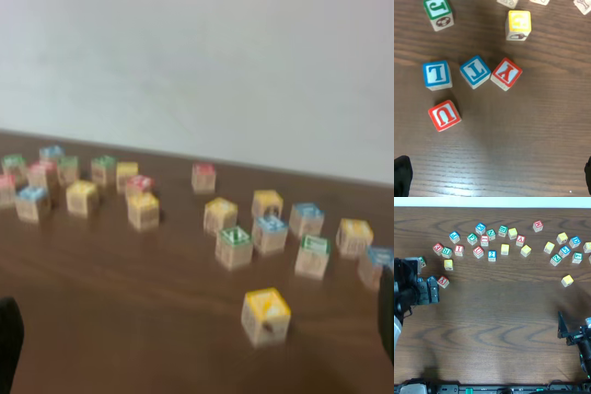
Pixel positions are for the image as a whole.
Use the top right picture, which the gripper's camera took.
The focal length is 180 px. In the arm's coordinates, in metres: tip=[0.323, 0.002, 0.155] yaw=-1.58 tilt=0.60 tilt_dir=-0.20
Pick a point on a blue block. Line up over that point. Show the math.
Blue block: at (475, 71)
Where the gripper would land: (480, 140)
Error right in the image: about -0.011 m
Error up in the image: about 0.090 m
Image right, in the arm's axes = (cos(yaw), sin(yaw)) = (cos(-1.58), sin(-1.58)) = (-0.009, -1.000)
Image up, in the arm's axes = (-sin(yaw), cos(yaw)) = (1.000, -0.009)
Move = error right * image right + error up * image up = -0.011 * (-0.009, -1.000) + 0.090 * (1.000, -0.009) = (0.090, 0.010) m
Target = tip + move = (0.323, 0.002) + (0.090, 0.010) = (0.413, 0.012) m
Distance to move = sqrt(0.090^2 + 0.010^2) = 0.091 m
Lined up before moving (within 0.02 m)? 0.091 >= 0.02, so no
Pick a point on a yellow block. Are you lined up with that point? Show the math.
Yellow block: at (518, 25)
Where the gripper would land: (480, 140)
Error right in the image: about 0.047 m
Error up in the image: about 0.156 m
Image right, in the arm's axes = (cos(yaw), sin(yaw)) = (cos(-1.58), sin(-1.58)) = (-0.009, -1.000)
Image up, in the arm's axes = (-sin(yaw), cos(yaw)) = (1.000, -0.009)
Move = error right * image right + error up * image up = 0.047 * (-0.009, -1.000) + 0.156 * (1.000, -0.009) = (0.156, -0.048) m
Target = tip + move = (0.323, 0.002) + (0.156, -0.048) = (0.479, -0.046) m
Distance to move = sqrt(0.156^2 + (-0.048)^2) = 0.163 m
Lined up (within 0.02 m)? 0.163 >= 0.02, so no
